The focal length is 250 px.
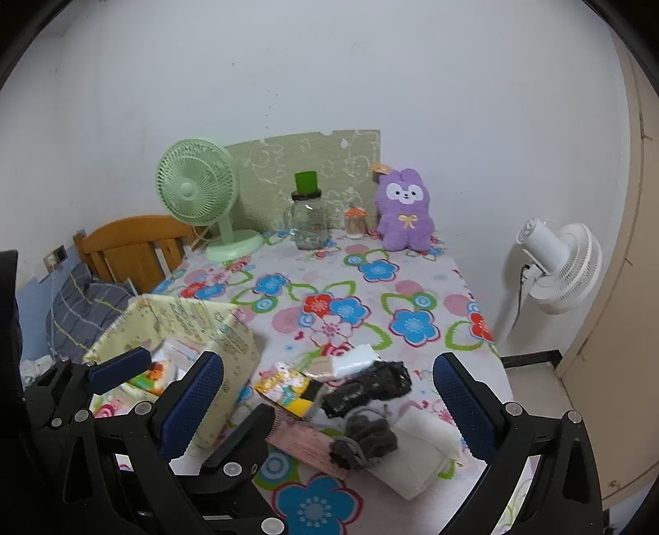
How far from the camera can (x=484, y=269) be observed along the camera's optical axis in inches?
29.18

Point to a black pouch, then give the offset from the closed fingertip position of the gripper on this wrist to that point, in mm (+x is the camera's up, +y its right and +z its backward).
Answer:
[371,387], offset (-78, 46, -128)

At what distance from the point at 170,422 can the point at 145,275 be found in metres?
1.128

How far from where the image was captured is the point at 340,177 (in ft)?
2.165

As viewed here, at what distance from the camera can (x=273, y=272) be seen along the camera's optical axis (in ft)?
1.805

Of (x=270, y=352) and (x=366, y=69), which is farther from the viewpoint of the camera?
(x=366, y=69)

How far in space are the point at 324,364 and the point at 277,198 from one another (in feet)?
1.814

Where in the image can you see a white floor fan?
[556, 259]

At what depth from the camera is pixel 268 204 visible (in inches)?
28.60

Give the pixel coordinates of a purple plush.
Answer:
[406,215]

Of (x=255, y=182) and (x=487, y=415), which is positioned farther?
(x=255, y=182)

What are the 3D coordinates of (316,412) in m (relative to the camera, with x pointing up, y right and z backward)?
(-0.152, -0.013, -0.269)

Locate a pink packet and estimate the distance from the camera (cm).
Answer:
[305, 445], 22.7 cm

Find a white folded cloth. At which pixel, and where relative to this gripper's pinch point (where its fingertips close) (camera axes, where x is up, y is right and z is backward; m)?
(420,453), offset (-0.128, 0.088, -0.062)

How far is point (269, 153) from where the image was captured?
25.21 inches

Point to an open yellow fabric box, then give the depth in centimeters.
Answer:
[177, 325], 33.7 centimeters

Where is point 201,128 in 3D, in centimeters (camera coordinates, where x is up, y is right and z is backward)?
(47.0, -38.6, -60.2)

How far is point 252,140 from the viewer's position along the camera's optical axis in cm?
62.0

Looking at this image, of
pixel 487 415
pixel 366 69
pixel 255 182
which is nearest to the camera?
pixel 487 415

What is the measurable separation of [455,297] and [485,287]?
478mm

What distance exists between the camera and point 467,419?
0.074 metres

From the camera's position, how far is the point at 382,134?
0.577m

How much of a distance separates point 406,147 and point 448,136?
0.417ft
